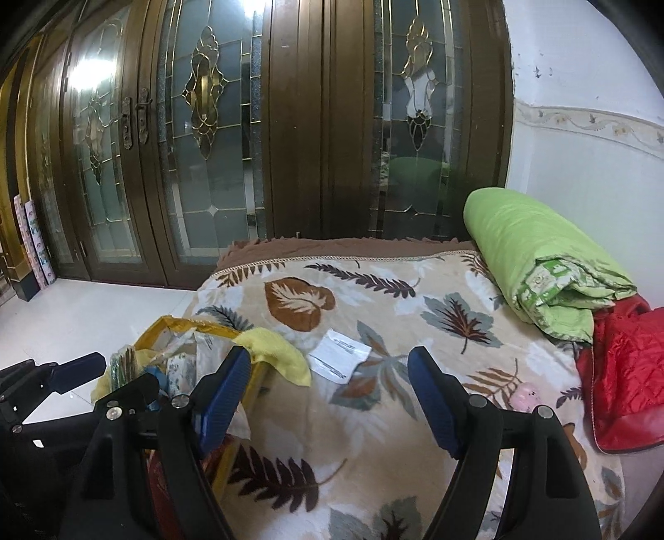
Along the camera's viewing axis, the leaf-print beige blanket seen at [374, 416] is two hundred sixty-five millimetres out.
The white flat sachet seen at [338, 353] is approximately sixty-one millimetres in width.
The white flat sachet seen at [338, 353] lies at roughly three hundred thirty-five millimetres from the camera.
